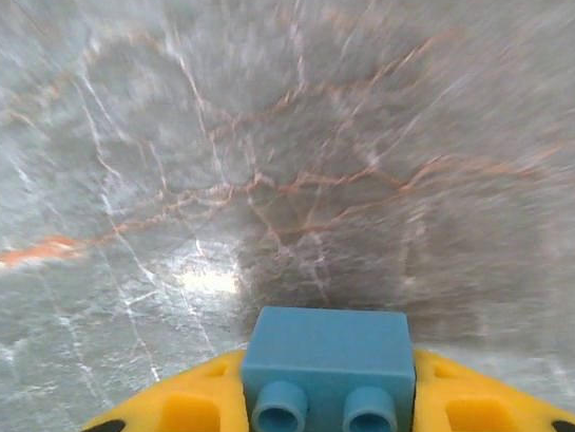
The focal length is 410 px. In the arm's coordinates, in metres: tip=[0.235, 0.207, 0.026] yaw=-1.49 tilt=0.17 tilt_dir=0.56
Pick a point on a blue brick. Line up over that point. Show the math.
Blue brick: pixel (327, 375)
Going straight down, the gripper lands at: (337, 374)
Gap right in the picture: about 0.000 m
Gap up in the picture: about 0.013 m
Picture right, in the arm's axes = (cos(yaw), sin(yaw)) = (cos(-1.49), sin(-1.49)) = (0.081, -0.997)
Picture up, in the arm's axes = (-sin(yaw), cos(yaw)) = (0.997, 0.081)
Move = gap right * picture right + gap up * picture up = 0.000 * (0.081, -0.997) + 0.013 * (0.997, 0.081) = (0.013, 0.001) m
New position = tip + move = (0.235, 0.207) + (0.013, 0.001) = (0.248, 0.208) m
Distance to move = sqrt(0.013^2 + 0.001^2) = 0.013 m
Lined up to begin with (within 0.02 m)? 0.013 < 0.02, so yes
